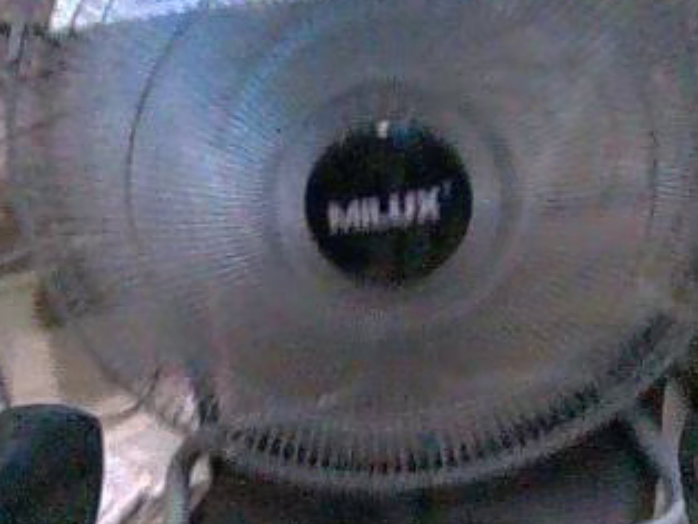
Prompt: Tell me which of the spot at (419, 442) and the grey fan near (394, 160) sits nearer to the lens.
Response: the grey fan near (394, 160)

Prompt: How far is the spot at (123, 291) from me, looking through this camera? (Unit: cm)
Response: around 52.2 cm

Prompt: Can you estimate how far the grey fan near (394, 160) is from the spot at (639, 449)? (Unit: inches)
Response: around 13.8 in

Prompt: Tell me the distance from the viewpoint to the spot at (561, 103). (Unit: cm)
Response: around 50.1 cm

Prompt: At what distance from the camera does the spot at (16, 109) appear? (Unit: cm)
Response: around 49.4 cm

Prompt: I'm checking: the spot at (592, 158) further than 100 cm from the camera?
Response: no

